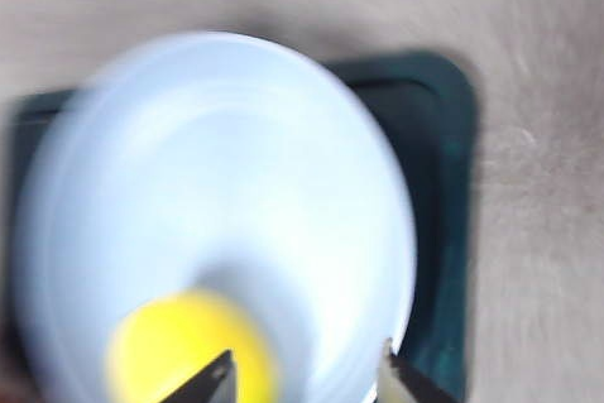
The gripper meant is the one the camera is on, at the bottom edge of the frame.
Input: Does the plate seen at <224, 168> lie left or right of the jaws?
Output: Left, I think.
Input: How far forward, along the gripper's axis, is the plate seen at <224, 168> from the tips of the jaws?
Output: 15.5 cm ahead.
